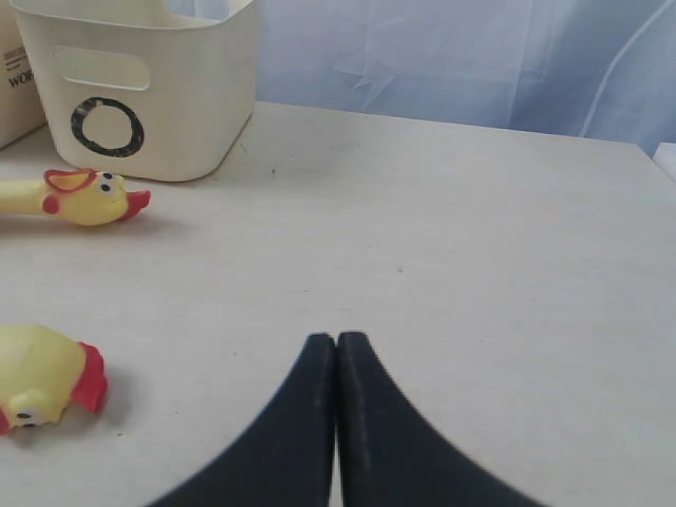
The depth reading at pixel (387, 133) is 0.631m.
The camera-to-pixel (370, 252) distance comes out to 0.434m.
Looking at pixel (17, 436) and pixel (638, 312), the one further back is pixel (638, 312).
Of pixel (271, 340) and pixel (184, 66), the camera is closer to pixel (271, 340).
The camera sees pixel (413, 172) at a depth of 0.557m.
